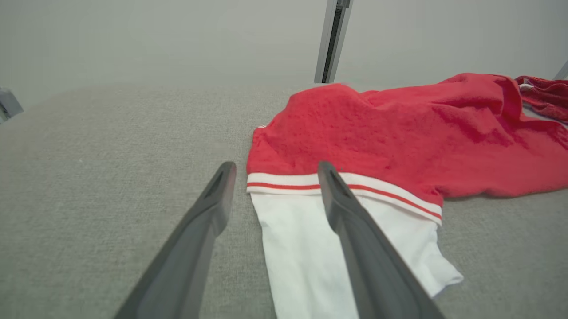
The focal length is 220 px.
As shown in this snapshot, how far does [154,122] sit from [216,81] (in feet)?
1.743

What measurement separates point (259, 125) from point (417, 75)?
2.678ft

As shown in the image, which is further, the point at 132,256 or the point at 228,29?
the point at 228,29

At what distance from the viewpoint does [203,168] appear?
20.4 centimetres

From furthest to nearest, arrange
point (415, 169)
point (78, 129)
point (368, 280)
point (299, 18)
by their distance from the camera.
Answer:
point (299, 18)
point (78, 129)
point (415, 169)
point (368, 280)

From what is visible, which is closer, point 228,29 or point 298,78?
point 228,29

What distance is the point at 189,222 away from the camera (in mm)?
71

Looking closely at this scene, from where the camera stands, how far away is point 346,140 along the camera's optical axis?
190 millimetres

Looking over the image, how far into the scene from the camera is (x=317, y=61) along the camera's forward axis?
726 mm

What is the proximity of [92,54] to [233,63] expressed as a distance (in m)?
0.430

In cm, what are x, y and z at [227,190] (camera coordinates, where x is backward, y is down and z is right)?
(-8.5, 0.9, -2.2)

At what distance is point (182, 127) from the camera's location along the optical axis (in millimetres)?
253

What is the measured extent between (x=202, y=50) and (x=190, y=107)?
0.479 meters

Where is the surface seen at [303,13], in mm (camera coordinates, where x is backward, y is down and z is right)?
(-625, -457, 59)

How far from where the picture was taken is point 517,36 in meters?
0.720

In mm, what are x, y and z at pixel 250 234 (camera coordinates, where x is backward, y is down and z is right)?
(-161, 50, -25)

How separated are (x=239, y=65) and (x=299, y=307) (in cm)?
73.2

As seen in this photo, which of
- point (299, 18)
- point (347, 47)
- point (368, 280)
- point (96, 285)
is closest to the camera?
point (368, 280)

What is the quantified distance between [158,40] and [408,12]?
2.547 feet

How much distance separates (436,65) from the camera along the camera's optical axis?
2.554ft

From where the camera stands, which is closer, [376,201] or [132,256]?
[132,256]

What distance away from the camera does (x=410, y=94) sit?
0.262 metres

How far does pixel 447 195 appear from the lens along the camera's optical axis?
195mm
